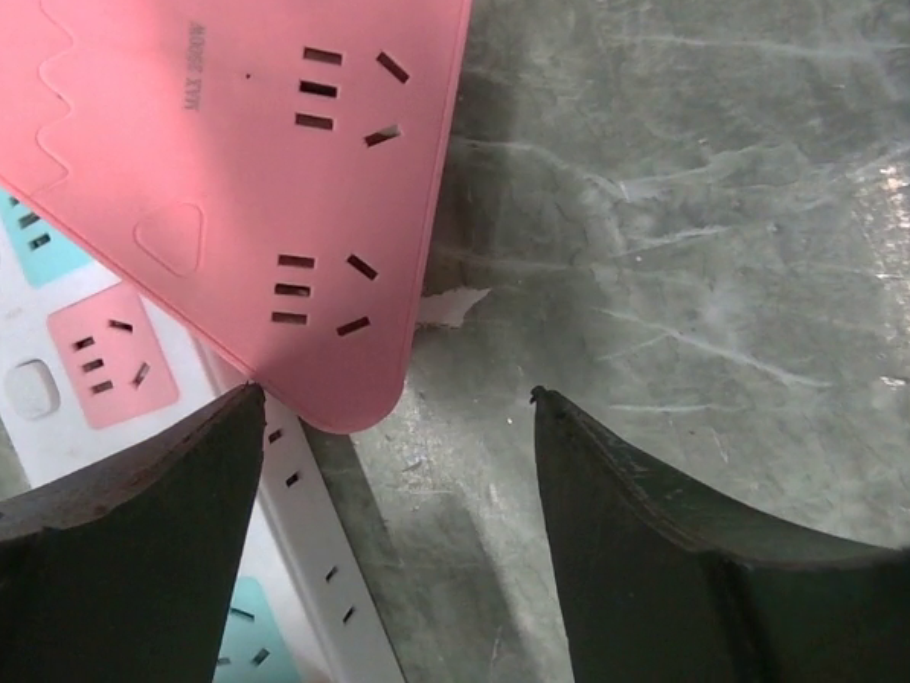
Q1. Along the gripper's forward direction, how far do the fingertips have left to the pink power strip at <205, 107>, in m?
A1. 0.031 m.

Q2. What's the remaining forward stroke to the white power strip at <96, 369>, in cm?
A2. 2.0 cm.

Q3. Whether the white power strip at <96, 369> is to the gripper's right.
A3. Nope.

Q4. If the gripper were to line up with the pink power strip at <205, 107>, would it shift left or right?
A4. Left.

